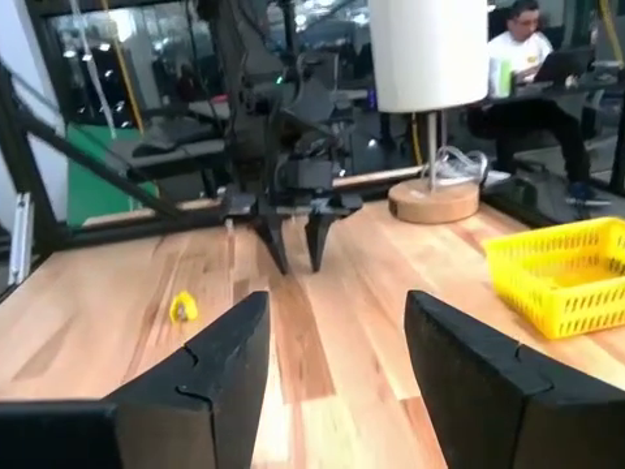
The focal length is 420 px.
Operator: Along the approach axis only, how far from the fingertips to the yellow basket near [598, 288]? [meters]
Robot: 0.204
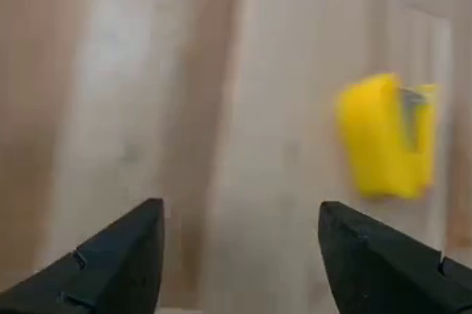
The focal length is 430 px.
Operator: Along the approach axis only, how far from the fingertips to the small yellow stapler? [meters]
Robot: 0.034
